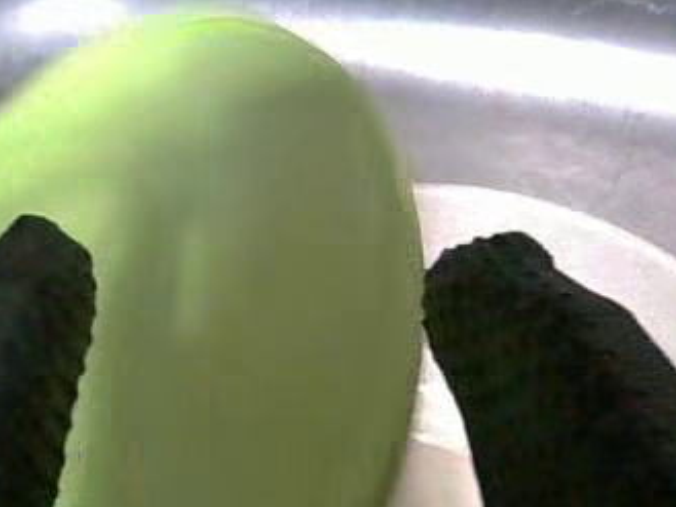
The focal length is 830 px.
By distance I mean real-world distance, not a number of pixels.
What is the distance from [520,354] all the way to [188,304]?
0.087 m

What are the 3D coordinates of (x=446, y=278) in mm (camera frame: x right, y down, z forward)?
(13, 3, 102)

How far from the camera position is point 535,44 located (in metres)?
0.284

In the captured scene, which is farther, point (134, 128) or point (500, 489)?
point (134, 128)

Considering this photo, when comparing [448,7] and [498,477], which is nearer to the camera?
[498,477]

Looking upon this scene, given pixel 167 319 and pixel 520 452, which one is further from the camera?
pixel 167 319

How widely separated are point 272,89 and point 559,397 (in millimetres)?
135

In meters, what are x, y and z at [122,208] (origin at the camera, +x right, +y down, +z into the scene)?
(-0.048, -0.010, 0.176)

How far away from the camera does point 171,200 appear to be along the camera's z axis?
17.5 cm

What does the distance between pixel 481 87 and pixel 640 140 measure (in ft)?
0.176

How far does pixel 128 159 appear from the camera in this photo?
0.607 ft

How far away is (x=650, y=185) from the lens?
0.923 feet

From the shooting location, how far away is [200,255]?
166 millimetres

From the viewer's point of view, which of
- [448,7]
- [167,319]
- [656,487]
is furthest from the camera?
[448,7]

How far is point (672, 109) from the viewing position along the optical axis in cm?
28.3

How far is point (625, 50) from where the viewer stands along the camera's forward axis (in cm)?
28.1

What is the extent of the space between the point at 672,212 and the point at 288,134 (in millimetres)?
148

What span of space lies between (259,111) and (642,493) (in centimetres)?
14.1

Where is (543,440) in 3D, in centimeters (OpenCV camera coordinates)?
(1.8, 1.7, 8.0)

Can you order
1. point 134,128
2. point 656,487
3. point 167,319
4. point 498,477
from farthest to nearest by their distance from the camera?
point 134,128 > point 167,319 > point 498,477 > point 656,487

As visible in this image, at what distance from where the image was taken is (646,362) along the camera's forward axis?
7.6 cm

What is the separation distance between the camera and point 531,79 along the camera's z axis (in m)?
0.289
